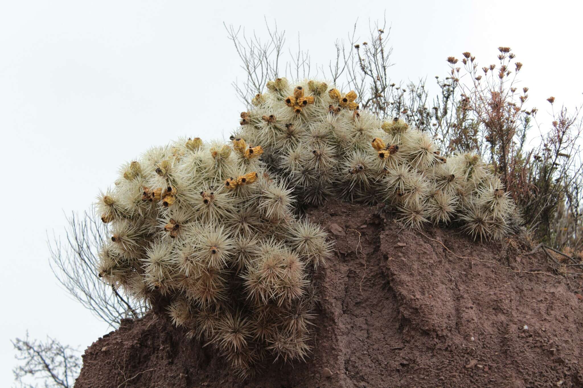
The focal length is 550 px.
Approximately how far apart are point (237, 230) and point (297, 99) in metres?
1.87

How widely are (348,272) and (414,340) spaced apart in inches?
36.3

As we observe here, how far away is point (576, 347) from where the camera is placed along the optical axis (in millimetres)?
5652

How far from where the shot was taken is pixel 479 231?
6.05 m

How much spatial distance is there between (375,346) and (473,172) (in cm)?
228

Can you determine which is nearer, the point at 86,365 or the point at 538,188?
the point at 86,365

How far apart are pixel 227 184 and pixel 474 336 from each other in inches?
112

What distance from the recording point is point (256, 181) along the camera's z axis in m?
5.20

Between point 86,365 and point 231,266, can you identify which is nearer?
point 231,266

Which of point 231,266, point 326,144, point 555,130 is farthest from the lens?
point 555,130

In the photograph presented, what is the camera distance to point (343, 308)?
5.45 meters

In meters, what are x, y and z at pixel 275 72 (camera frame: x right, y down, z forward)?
(-0.32, -2.40, 10.90)

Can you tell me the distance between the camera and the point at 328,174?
5.97 metres

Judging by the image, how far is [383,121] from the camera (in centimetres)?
621

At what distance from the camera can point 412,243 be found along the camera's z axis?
564 cm

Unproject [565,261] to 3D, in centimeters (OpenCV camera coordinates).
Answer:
(347, 85, 700)

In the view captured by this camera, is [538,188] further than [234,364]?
Yes

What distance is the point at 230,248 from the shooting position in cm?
479

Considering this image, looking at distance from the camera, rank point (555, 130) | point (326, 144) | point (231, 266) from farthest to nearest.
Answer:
1. point (555, 130)
2. point (326, 144)
3. point (231, 266)

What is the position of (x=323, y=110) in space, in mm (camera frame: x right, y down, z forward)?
(369, -951, 6309)

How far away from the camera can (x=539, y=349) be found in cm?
548

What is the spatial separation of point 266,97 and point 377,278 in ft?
8.46

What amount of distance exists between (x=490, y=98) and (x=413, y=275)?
2927mm
